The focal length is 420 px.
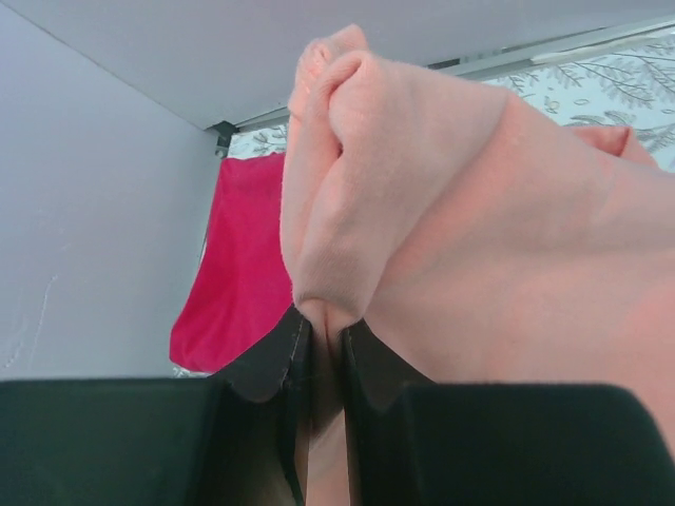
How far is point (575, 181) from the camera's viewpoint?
146mm

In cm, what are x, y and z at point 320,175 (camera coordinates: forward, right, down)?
(12.2, -0.3, -2.4)

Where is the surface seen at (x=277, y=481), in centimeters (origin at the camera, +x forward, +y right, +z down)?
(6.7, -0.8, 3.7)

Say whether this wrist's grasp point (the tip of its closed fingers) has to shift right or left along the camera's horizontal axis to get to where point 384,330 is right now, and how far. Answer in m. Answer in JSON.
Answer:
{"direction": "right", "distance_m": 0.021}

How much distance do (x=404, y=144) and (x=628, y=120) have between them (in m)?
0.21

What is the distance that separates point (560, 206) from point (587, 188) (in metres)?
0.01

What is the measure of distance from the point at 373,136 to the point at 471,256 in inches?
2.40

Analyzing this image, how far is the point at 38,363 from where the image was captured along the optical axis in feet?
1.21

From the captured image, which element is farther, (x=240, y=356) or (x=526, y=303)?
(x=526, y=303)

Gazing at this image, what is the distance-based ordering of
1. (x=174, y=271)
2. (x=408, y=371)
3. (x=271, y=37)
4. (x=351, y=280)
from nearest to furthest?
(x=408, y=371) → (x=351, y=280) → (x=271, y=37) → (x=174, y=271)

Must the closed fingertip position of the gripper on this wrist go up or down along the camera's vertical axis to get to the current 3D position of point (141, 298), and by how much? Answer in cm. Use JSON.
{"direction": "down", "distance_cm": 2.8}

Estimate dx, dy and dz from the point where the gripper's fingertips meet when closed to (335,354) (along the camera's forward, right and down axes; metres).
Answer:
(-0.034, 0.003, 0.009)

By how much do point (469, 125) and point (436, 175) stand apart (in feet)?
0.07

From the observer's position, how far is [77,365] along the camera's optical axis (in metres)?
0.40

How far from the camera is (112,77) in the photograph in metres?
0.43

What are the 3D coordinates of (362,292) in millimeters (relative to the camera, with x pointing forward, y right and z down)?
(117, 9, 10)

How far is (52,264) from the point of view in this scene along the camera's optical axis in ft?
1.25

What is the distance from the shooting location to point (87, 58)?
1.352 feet

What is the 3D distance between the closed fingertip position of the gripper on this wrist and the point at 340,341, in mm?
34

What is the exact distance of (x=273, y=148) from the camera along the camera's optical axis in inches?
16.95

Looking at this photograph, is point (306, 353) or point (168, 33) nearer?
point (306, 353)

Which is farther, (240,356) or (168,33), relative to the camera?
(168,33)

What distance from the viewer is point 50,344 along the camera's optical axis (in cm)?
37.7

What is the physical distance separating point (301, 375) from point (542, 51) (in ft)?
1.04

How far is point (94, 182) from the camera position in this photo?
41.5 cm

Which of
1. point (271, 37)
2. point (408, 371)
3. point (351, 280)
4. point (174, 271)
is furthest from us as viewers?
point (174, 271)

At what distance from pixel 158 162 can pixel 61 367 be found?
0.24m
